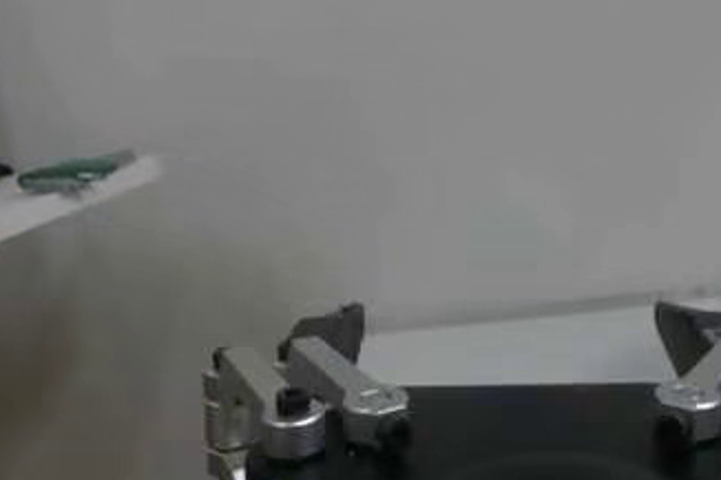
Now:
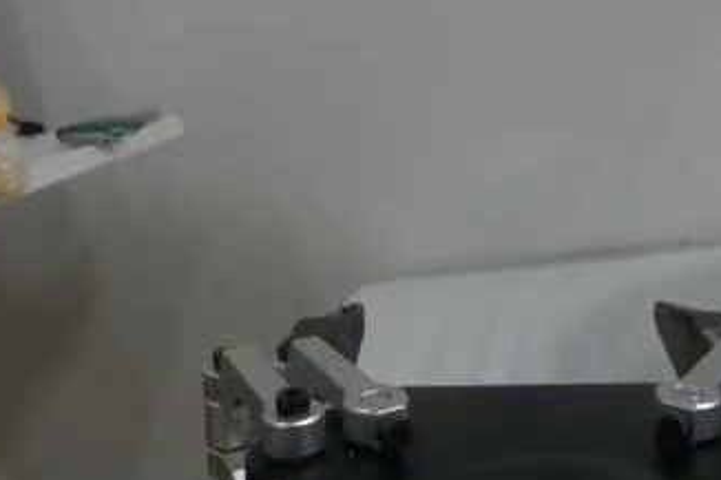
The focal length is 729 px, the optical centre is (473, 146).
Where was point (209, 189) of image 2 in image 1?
[190, 234]
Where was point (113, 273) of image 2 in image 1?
[88, 324]
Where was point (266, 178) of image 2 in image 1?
[252, 222]
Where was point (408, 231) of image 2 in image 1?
[403, 279]
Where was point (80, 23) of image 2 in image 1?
[56, 58]
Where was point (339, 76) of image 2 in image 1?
[330, 114]
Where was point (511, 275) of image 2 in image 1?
[515, 327]
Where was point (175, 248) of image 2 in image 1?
[154, 298]
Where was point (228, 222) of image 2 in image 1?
[211, 269]
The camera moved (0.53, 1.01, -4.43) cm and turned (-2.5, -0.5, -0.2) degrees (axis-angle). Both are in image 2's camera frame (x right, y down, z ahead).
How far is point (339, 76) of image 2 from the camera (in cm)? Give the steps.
In image 1: (330, 114)
Lens distortion: small
With the camera's turn undone = (330, 114) rotated by (2.5, 0.5, 0.2) degrees = (336, 82)
Shift in y = 82 − 76 = 6 px, too small to triangulate
Depth by eye ≈ 72.8 cm
